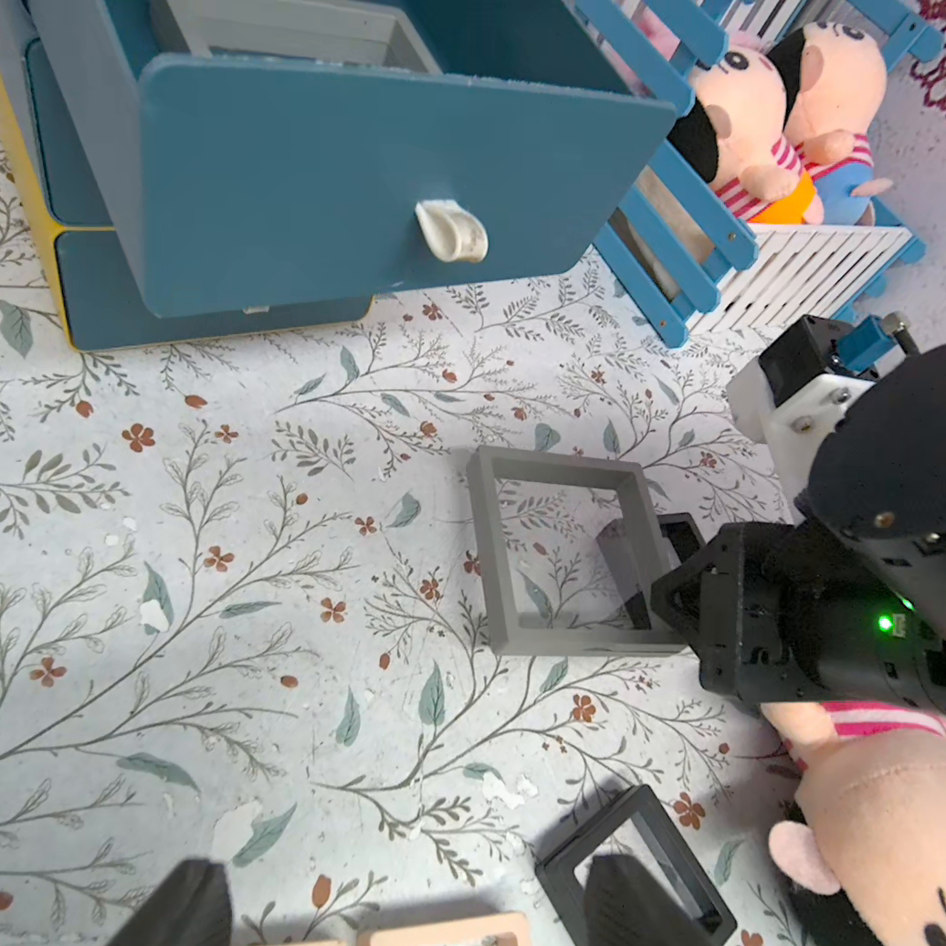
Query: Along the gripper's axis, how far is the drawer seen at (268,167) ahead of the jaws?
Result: About 11.8 cm.
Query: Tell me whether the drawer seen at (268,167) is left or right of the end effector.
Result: Left, that's it.
